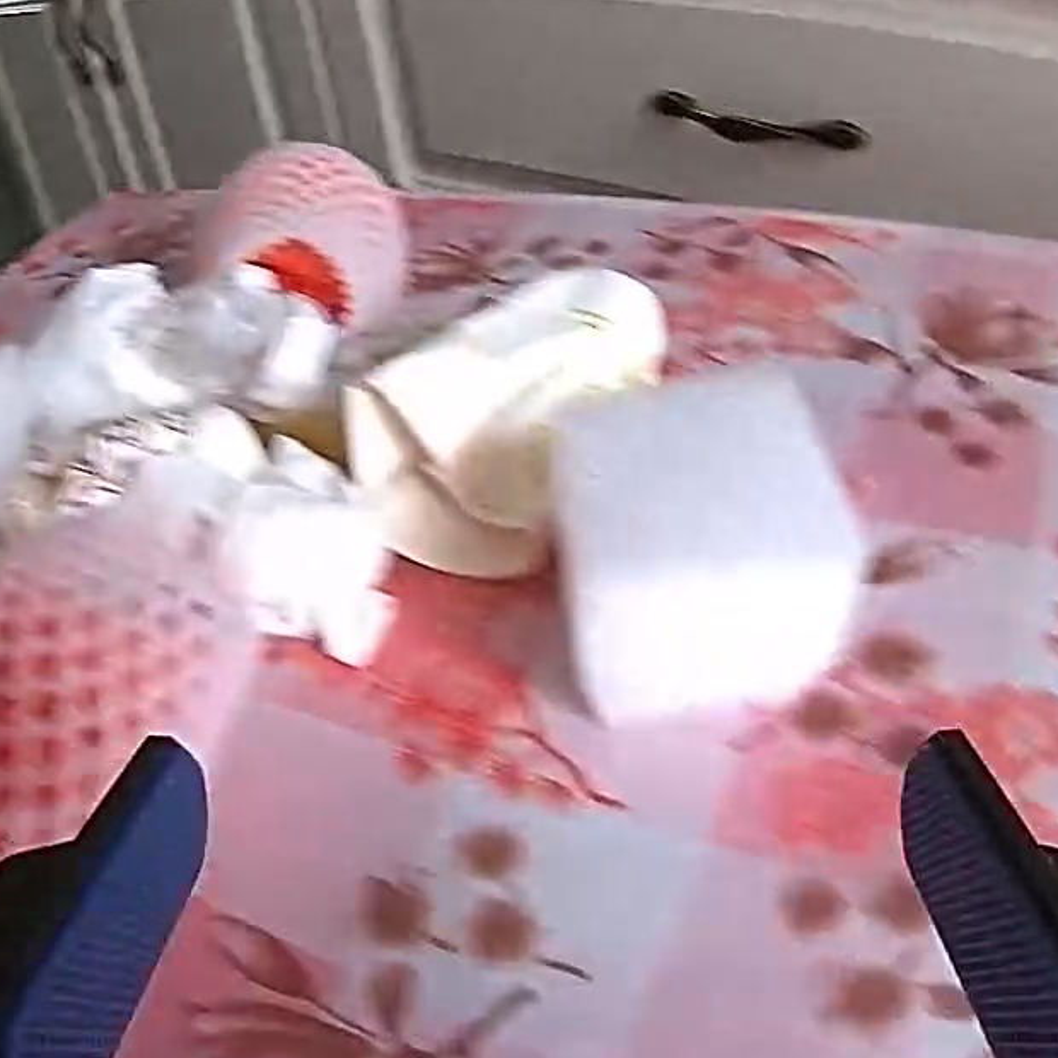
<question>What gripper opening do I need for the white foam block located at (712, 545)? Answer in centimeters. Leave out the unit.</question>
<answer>6</answer>
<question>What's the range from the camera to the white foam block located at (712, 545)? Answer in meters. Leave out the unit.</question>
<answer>0.21</answer>
